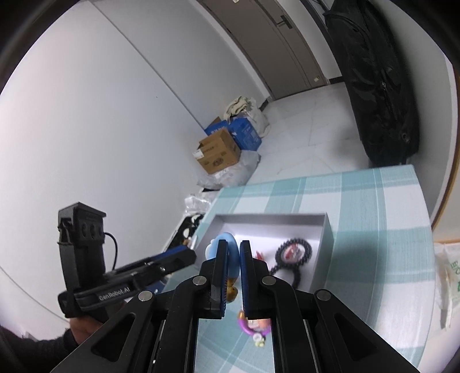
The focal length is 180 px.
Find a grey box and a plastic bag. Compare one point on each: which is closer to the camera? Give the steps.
Grey box: at (266, 231), depth ≈ 26.3 cm
Plastic bag: at (235, 175), depth ≈ 114.3 cm
Compare the depths: 26.3 < 114.3
Closer: grey box
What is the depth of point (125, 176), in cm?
91.8
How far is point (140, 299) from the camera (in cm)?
6.1
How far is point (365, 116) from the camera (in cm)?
29.4
